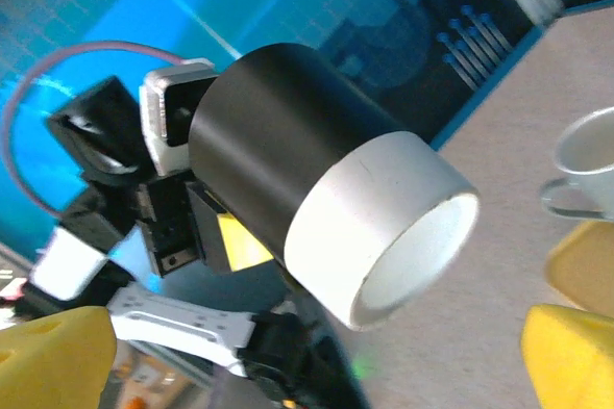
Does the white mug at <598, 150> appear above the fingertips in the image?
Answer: Yes.
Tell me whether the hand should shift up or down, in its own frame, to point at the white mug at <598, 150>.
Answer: For pointing at the white mug at <598, 150>, the required vertical shift in the gripper frame is down.
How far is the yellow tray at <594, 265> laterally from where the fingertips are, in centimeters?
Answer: For the yellow tray at <594, 265>: 27.5 cm to the right.
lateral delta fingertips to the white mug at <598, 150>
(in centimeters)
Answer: Best guess: 26.2 cm to the right.
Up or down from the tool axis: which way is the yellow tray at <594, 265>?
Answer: For pointing at the yellow tray at <594, 265>, the required vertical shift in gripper coordinates is down.
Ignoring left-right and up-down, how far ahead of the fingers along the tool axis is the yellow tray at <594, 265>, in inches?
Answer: Around 9.7 in to go.
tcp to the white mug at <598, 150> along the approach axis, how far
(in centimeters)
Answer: 27.6 cm in the pointing direction.
